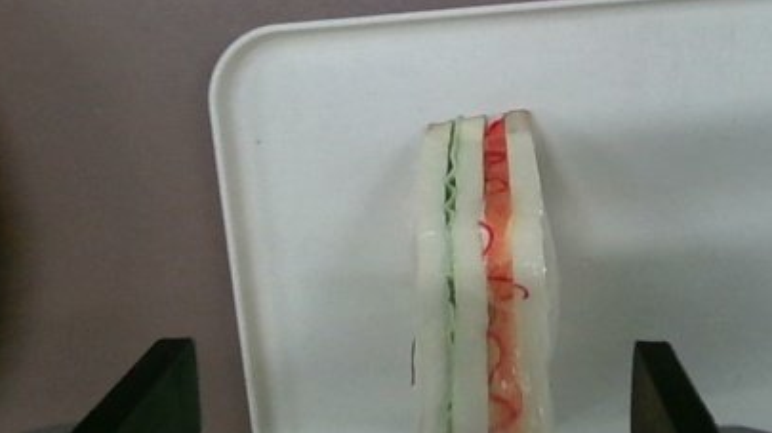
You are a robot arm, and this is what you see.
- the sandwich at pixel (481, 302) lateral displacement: right 0.6 inches
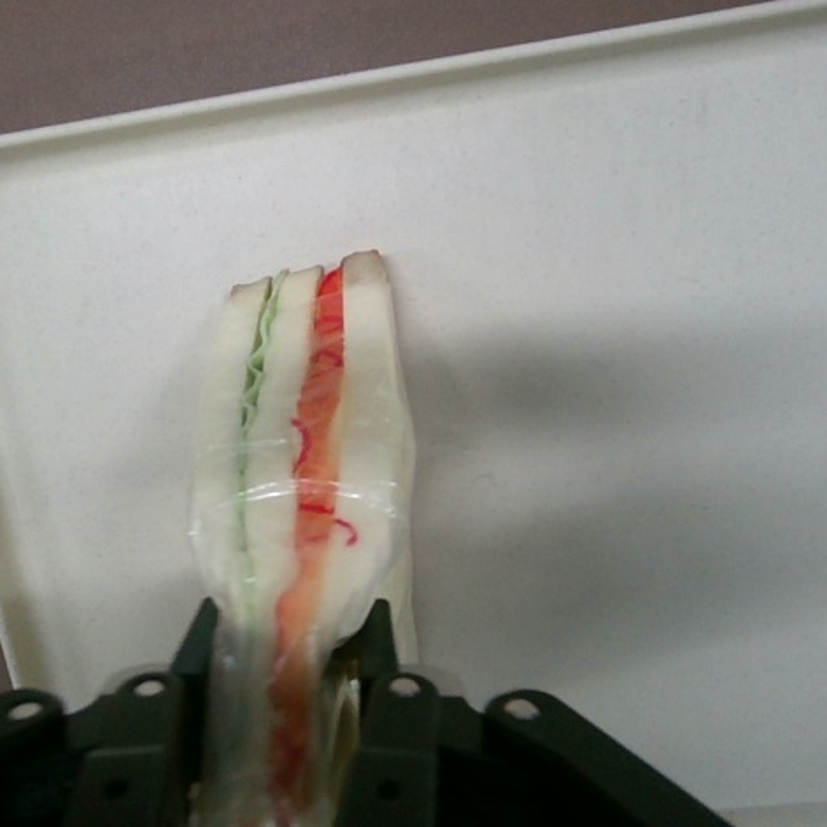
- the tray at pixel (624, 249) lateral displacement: right 3.7 inches
